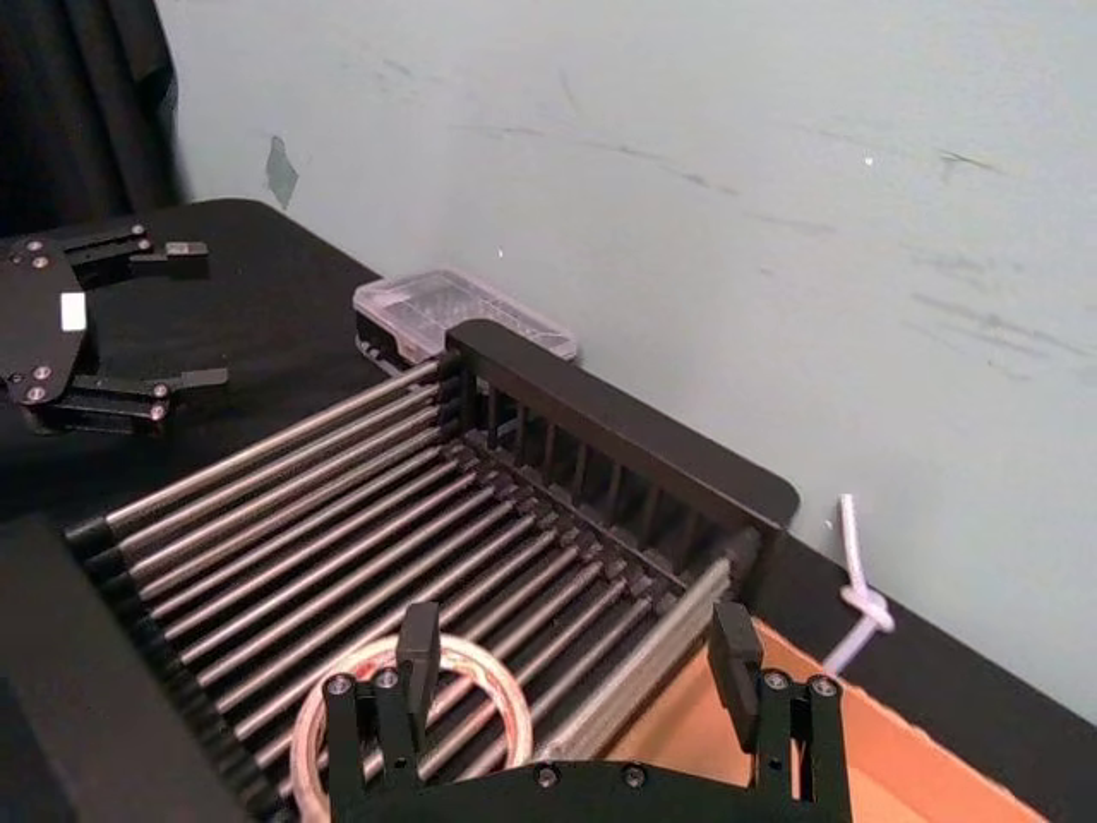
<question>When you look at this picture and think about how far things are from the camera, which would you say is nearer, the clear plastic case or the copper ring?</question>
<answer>The copper ring.</answer>
